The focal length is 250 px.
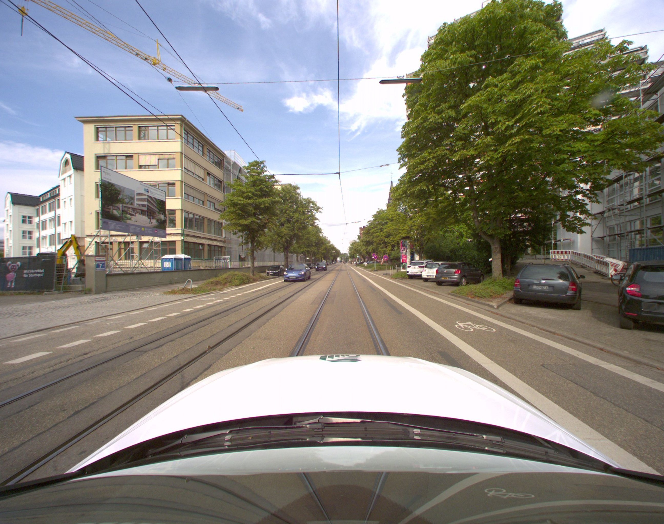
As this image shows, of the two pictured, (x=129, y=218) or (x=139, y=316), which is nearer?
(x=139, y=316)

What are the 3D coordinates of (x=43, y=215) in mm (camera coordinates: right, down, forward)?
(-73458, -11050, 62200)

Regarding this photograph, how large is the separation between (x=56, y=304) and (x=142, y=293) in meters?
3.55

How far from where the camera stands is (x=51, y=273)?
12.9m

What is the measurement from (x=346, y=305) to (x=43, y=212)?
312 feet

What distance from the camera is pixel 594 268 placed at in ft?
58.7

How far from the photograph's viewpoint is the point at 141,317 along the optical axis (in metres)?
7.61

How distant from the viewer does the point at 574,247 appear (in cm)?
2305

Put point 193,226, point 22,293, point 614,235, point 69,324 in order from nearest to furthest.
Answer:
point 69,324
point 22,293
point 614,235
point 193,226

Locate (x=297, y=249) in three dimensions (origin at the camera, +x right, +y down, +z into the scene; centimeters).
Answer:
(-751, -200, 4750)

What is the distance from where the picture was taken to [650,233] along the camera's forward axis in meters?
16.2

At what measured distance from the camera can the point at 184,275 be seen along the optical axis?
19816 millimetres

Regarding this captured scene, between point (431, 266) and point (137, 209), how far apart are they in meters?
20.5

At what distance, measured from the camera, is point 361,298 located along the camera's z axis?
10.4 m

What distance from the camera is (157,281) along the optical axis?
17029 mm

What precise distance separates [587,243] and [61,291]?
37.4 metres

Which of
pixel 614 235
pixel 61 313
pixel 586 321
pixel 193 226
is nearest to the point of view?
pixel 586 321

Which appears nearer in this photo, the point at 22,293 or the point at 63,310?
the point at 63,310

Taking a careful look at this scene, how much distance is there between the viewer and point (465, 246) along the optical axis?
2678cm

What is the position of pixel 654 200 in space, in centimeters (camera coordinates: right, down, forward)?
(2012, -375, 1573)

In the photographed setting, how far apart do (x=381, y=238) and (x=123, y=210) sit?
32385mm

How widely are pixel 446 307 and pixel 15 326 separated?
1267 cm
